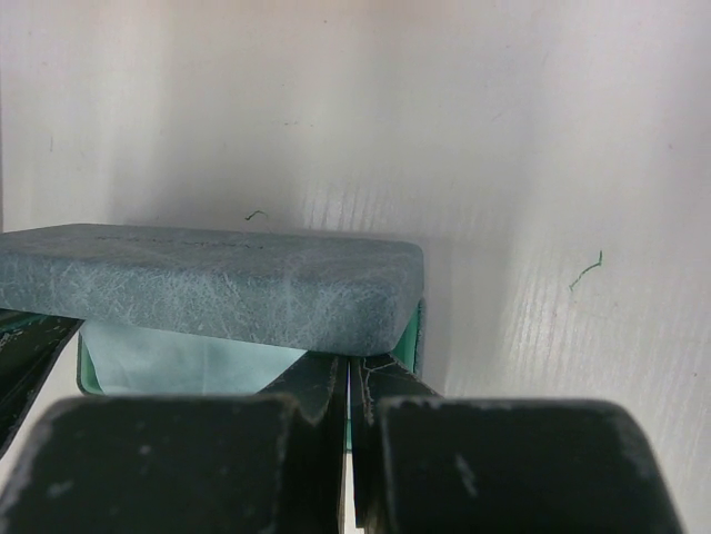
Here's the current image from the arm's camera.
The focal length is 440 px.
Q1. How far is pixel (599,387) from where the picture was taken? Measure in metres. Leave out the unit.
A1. 0.161

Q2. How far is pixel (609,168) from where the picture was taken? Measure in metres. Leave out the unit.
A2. 0.153

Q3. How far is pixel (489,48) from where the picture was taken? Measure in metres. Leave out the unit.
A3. 0.160

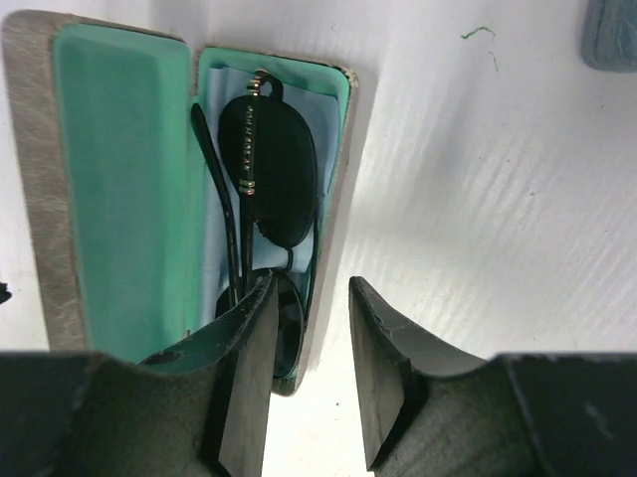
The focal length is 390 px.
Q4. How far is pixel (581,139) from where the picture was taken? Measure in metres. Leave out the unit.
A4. 0.138

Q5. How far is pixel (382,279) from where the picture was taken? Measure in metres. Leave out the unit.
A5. 0.180

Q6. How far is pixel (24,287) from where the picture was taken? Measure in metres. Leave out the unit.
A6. 0.256

